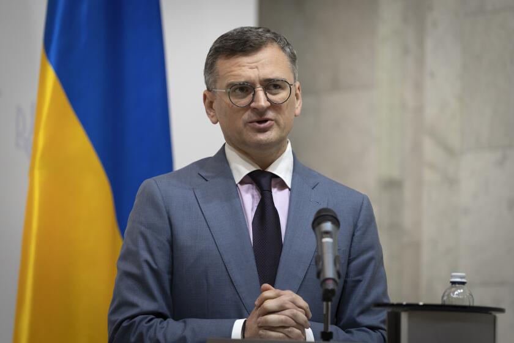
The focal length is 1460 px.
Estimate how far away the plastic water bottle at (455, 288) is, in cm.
825.8
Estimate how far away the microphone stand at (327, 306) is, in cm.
411.1
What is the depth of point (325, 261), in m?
4.086
